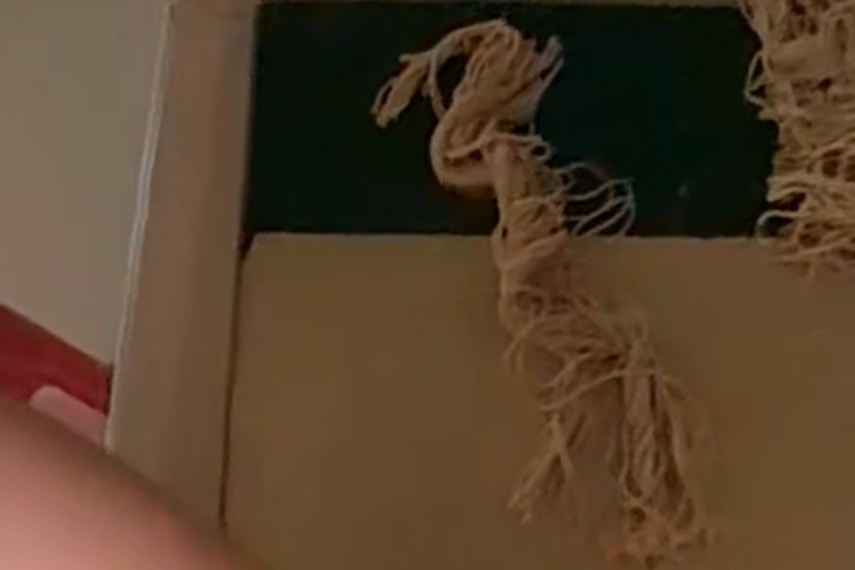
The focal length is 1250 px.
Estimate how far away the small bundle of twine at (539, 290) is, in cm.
60.2
